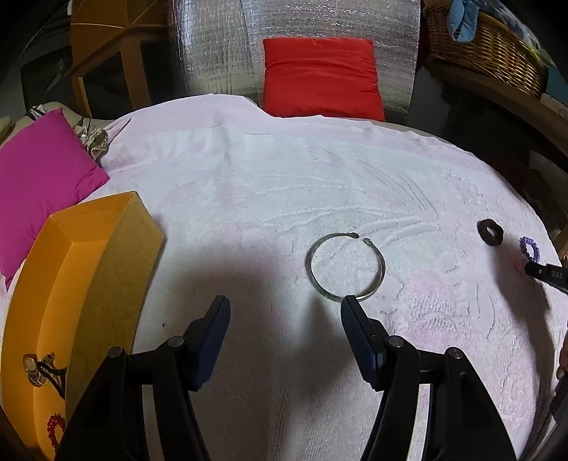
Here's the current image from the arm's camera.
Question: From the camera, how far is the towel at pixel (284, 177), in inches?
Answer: 10.5

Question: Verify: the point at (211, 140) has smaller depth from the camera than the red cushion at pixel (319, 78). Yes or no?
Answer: Yes

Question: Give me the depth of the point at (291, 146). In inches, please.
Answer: 13.1

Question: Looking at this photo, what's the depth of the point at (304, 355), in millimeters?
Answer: 131

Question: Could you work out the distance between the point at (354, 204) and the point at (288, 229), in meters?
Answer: 0.080

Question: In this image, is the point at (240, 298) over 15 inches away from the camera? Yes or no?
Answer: No

